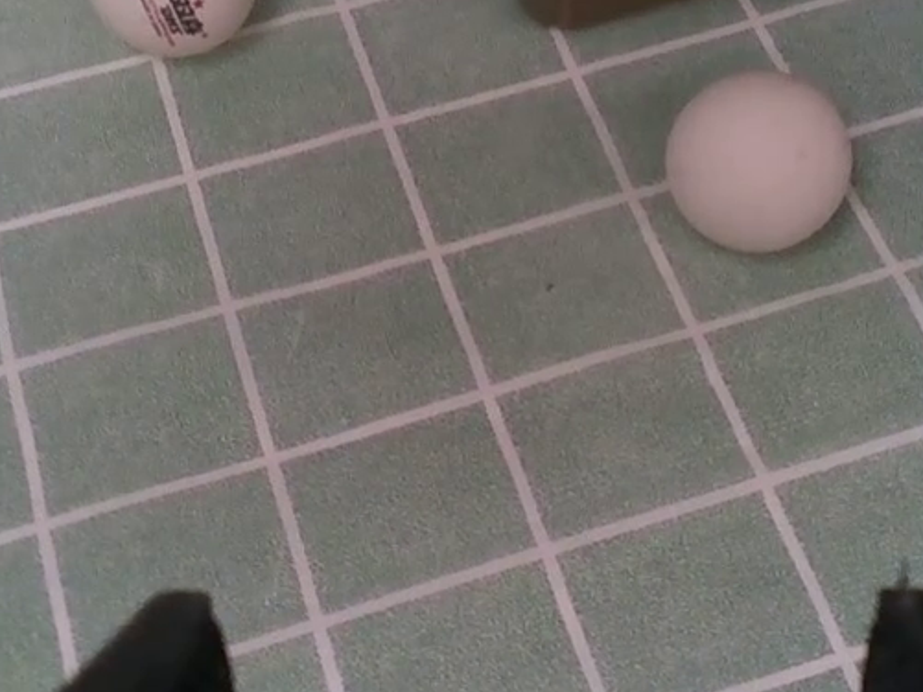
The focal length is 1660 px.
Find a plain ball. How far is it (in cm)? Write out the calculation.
Location: (759, 148)
Endpoints: (665, 161), (852, 161)
Apparent span = 852 - 665 = 187 px
Actual span ≈ 3.9 cm
Distance = focal length * actual span / apparent span = 1660 * 3.9 / 187 = 34.6 cm
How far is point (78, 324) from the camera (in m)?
0.368
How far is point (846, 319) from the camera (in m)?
0.364
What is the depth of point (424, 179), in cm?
38.7
